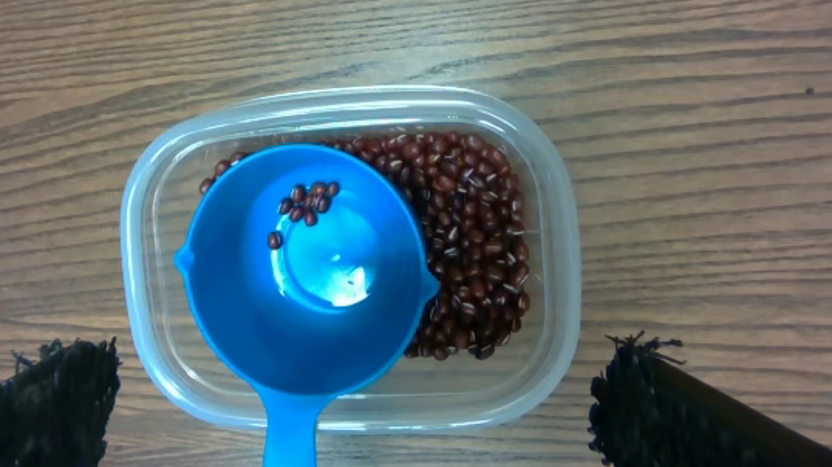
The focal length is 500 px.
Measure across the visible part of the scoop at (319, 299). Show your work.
Physical size ≈ 8.7 cm
Edges: (250, 157), (361, 385)
Apparent size = √((361 - 250)² + (385 - 157)²) = 254 px
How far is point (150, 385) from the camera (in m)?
0.266
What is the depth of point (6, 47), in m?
0.264
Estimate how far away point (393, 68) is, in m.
0.236
